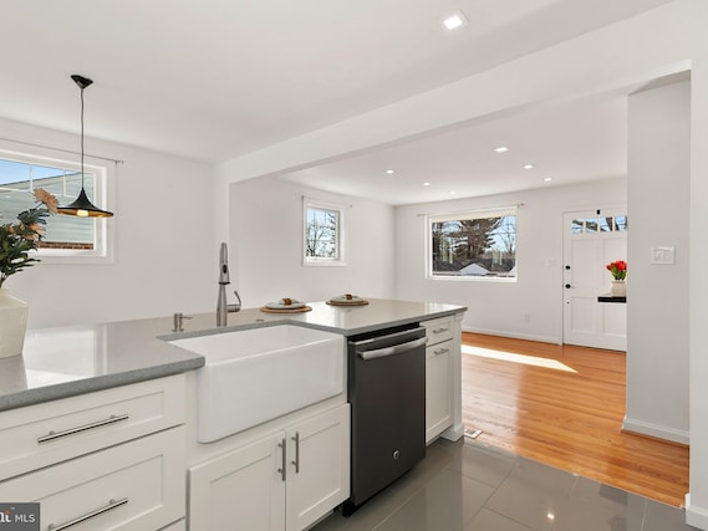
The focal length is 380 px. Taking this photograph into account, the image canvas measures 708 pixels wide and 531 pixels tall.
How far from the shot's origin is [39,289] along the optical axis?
348 cm

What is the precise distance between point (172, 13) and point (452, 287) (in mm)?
6084

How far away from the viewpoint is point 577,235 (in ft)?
18.7

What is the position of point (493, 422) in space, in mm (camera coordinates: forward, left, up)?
(2931, -1071, -1206)

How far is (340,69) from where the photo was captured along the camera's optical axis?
2.51m

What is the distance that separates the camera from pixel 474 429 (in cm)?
279

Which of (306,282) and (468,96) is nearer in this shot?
(468,96)

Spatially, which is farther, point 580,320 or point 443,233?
point 443,233

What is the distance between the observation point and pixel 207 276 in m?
4.68

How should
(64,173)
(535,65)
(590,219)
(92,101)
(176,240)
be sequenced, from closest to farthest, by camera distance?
(535,65), (92,101), (64,173), (176,240), (590,219)

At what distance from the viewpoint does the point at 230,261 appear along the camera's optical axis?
186 inches

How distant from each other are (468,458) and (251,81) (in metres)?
2.91

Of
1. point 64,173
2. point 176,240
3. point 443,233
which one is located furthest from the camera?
point 443,233

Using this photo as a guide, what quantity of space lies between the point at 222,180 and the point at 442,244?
4331 millimetres

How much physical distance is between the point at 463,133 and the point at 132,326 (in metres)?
3.12

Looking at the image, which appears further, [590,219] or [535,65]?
[590,219]

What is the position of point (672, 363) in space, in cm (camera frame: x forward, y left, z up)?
(255, -213, -66)

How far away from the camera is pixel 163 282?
14.1 feet

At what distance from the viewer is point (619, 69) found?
6.50 feet

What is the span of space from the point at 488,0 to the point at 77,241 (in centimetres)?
409

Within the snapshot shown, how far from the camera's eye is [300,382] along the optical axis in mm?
1563

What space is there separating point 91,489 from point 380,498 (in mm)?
1385

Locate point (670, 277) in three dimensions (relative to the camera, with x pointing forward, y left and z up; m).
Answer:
(2.53, -2.09, -0.08)
